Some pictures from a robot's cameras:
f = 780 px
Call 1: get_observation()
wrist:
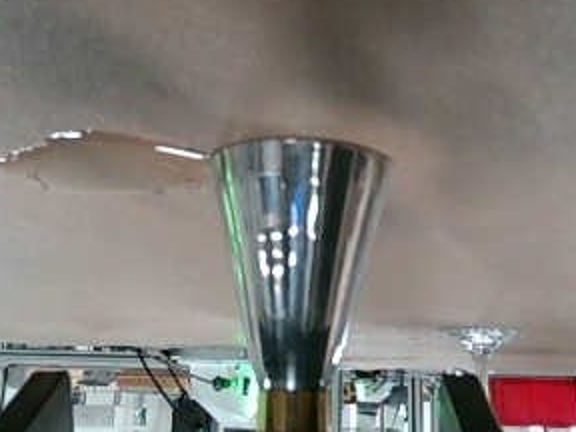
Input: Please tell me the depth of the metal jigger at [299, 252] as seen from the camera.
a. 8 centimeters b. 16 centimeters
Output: b
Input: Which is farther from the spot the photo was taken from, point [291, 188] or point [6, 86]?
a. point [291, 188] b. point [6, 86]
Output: a
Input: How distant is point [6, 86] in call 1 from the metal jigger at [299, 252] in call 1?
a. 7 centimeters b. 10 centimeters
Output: a
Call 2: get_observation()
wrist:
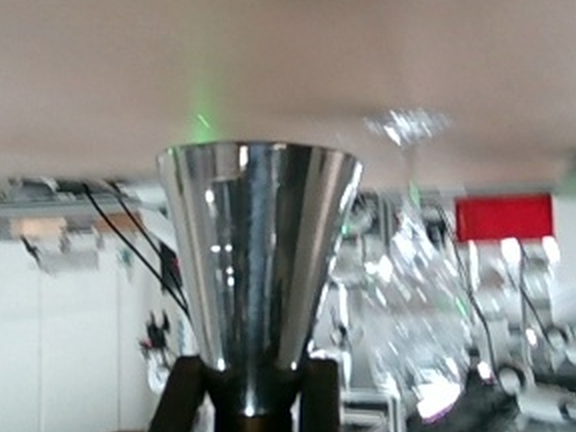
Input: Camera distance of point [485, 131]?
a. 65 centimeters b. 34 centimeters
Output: a
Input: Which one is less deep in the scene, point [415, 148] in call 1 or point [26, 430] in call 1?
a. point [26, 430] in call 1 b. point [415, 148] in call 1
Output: a
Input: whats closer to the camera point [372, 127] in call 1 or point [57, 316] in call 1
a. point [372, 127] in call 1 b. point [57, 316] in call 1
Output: a
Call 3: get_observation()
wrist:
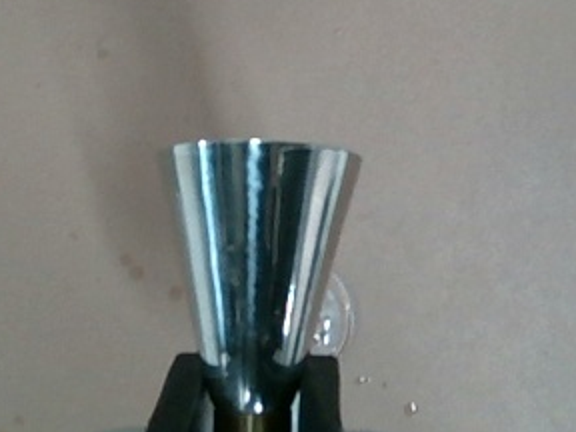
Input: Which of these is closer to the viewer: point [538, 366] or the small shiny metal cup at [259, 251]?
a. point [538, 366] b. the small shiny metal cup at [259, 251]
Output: b
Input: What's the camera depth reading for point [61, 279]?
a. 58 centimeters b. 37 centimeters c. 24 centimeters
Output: b
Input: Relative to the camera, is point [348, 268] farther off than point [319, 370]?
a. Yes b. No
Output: a
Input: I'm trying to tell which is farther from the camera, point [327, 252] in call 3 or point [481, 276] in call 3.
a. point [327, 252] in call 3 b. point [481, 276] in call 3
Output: b
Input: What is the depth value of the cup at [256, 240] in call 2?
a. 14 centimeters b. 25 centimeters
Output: a
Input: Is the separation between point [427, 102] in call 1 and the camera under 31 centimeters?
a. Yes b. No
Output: a
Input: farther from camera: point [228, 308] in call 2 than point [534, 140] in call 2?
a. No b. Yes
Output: a
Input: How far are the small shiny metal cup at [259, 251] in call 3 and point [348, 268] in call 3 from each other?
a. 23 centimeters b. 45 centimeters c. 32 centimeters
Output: a
